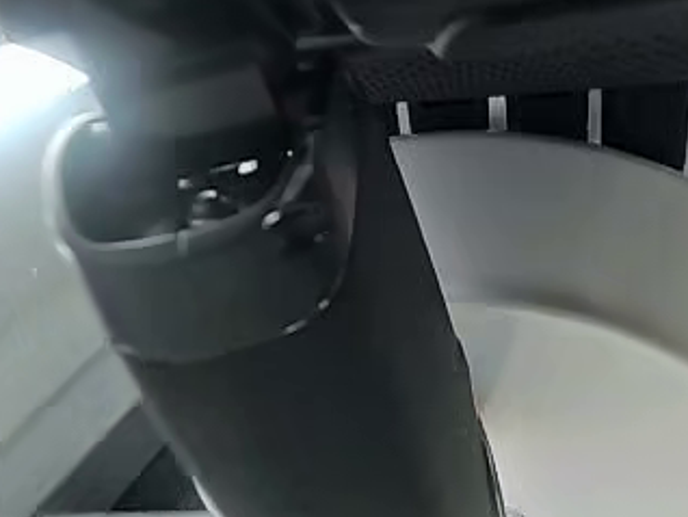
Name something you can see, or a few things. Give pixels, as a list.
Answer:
- round white dish (658, 429)

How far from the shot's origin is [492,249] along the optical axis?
10.8cm

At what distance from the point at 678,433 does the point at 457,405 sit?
6.1cm

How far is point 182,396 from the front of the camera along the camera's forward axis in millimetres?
67

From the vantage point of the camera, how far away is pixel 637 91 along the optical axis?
102 millimetres

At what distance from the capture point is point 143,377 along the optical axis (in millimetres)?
67

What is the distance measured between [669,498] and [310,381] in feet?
0.32

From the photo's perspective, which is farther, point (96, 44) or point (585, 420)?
point (585, 420)

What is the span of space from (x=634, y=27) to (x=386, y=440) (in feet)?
0.16

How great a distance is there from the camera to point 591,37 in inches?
2.31

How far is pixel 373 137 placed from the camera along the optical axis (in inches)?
2.58

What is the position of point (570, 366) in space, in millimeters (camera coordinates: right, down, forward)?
(39, 19, 109)

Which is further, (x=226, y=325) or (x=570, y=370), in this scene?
(x=570, y=370)

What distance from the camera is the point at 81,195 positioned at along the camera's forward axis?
64mm

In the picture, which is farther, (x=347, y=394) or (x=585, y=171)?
(x=585, y=171)

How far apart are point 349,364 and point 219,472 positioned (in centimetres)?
2.0

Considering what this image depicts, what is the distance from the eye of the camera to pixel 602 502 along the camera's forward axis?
0.13 meters

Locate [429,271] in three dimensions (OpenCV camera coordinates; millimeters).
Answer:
(10, 1, 73)
